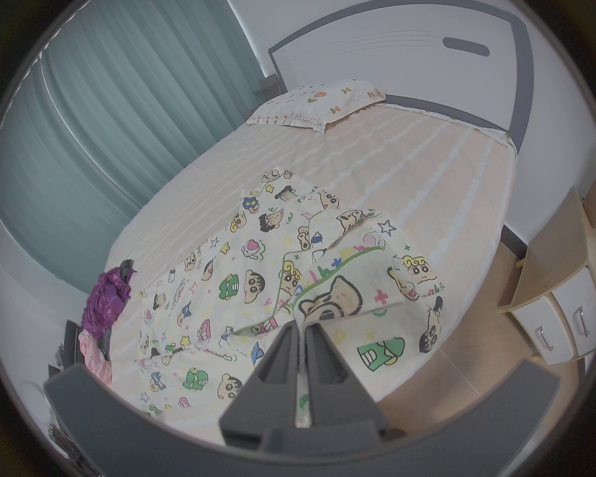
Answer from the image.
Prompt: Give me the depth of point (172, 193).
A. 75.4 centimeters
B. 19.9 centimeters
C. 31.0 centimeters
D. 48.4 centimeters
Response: A

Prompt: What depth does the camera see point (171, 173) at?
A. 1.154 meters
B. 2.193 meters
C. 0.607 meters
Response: A

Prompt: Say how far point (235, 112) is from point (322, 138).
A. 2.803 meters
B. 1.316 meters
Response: B

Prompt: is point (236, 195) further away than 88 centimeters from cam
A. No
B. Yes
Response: A

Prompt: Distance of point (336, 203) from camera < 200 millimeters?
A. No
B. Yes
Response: A

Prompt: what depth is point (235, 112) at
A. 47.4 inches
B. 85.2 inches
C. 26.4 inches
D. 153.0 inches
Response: A

